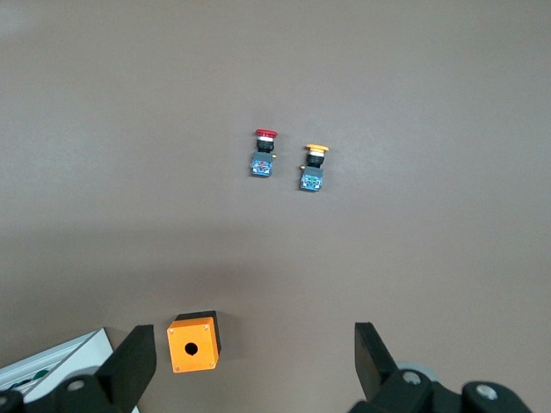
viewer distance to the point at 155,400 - 635 mm
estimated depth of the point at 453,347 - 620 mm
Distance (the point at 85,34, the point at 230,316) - 560 mm
